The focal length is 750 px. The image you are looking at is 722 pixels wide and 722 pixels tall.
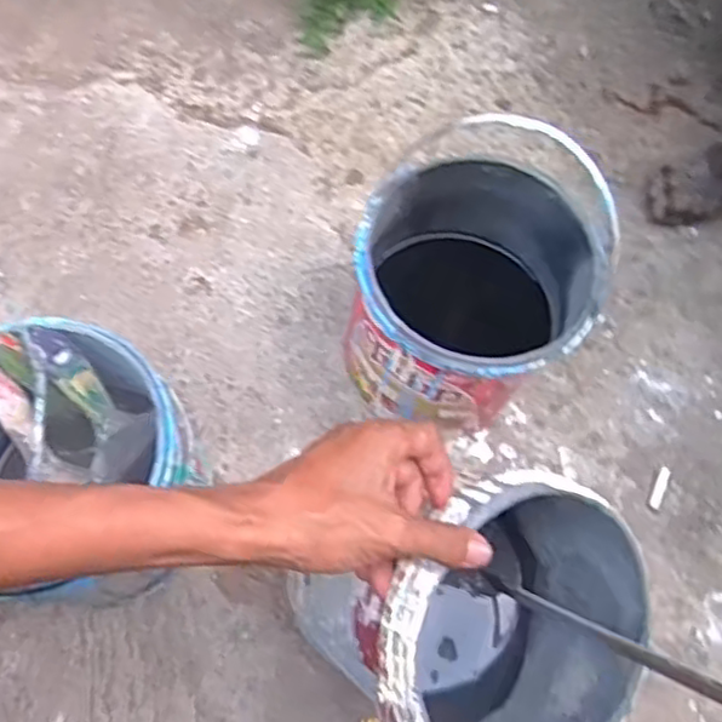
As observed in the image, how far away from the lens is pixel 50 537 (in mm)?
318

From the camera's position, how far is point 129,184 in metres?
0.77

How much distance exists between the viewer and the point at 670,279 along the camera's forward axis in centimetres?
75.4

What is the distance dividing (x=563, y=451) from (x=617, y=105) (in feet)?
1.32

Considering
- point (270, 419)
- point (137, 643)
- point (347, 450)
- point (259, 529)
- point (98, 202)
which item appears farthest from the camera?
point (98, 202)

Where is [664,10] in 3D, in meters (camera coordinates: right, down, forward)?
(0.345, -0.399, 0.855)

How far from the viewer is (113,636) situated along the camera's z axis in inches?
24.24

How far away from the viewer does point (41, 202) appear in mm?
760

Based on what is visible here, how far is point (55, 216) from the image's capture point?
752mm

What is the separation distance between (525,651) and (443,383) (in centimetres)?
20.2

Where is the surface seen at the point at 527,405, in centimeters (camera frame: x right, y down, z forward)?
(15.6, 4.1, 70.4)

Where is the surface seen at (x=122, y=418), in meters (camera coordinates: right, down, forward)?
(-0.181, 0.044, 0.572)

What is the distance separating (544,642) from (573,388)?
0.843 feet

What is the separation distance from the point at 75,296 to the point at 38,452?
218 millimetres

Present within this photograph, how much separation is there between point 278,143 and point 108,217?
191 millimetres

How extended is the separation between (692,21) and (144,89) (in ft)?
2.04

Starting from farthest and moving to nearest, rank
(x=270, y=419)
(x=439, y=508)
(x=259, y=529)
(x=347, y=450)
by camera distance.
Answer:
(x=270, y=419) > (x=439, y=508) > (x=347, y=450) > (x=259, y=529)

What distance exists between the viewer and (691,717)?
604 millimetres

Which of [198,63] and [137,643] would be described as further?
[198,63]

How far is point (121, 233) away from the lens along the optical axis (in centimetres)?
74.8

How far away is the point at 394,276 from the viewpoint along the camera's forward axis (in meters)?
0.80

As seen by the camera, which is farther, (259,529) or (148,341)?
(148,341)

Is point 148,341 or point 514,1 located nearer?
point 148,341
